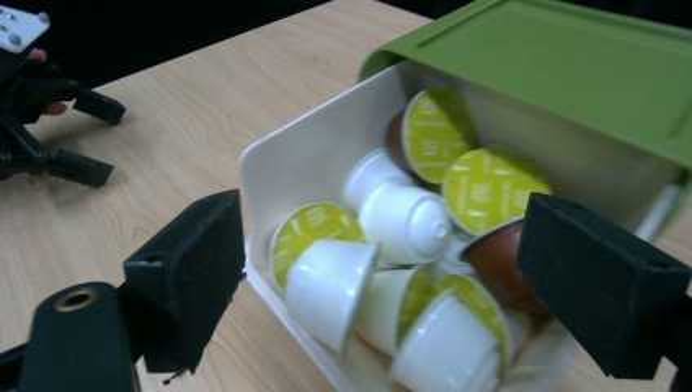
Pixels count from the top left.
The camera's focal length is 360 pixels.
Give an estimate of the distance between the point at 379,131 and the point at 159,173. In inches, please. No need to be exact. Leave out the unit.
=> 8
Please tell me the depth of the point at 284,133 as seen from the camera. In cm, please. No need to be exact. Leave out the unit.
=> 17
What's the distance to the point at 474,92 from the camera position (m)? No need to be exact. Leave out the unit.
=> 0.20
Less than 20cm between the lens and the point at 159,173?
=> No.
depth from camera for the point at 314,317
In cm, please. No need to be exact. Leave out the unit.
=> 14
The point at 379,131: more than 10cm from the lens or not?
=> Yes.
